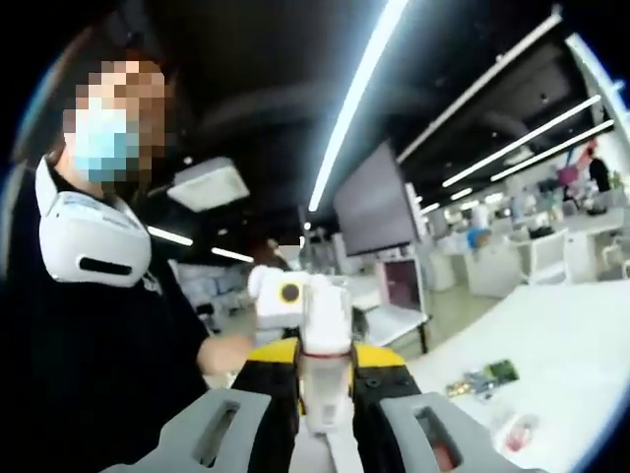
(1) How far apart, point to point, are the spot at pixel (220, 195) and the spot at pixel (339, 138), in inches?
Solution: Around 69.9 in.
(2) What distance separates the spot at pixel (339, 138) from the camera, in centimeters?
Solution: I'd estimate 228.4 cm.
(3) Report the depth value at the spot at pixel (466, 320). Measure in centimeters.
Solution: I'd estimate 204.0 cm.
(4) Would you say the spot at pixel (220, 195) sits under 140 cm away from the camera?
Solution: nope
